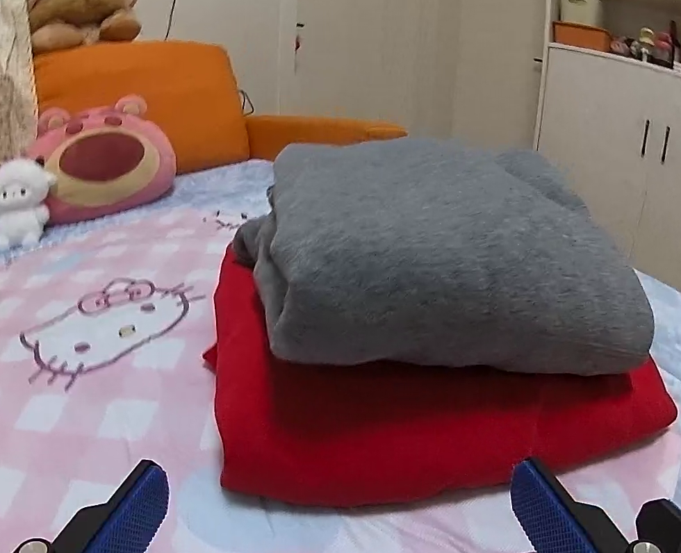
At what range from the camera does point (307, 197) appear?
0.636 ft

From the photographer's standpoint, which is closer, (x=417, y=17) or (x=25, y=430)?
(x=25, y=430)

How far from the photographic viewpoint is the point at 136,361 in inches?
11.16

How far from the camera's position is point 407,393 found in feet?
0.669

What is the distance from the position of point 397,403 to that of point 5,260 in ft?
2.048

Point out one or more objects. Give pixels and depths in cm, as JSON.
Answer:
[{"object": "folded red garment", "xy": [401, 428], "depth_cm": 19.3}]

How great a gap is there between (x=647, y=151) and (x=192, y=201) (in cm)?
147.9

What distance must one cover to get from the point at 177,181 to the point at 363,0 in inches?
57.90

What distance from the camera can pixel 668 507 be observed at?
9.0 cm

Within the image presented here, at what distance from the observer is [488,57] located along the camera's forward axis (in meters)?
1.967

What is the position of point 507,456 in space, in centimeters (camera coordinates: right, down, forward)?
(8.6, 8.9, 19.2)

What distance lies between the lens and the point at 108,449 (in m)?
0.205

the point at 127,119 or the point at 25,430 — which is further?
the point at 127,119

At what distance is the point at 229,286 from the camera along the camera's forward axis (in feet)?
0.920

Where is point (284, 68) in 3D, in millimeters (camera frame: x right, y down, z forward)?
(-212, -826, 1543)

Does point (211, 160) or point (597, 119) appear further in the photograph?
point (597, 119)

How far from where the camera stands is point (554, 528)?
78mm

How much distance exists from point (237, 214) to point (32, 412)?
0.442m
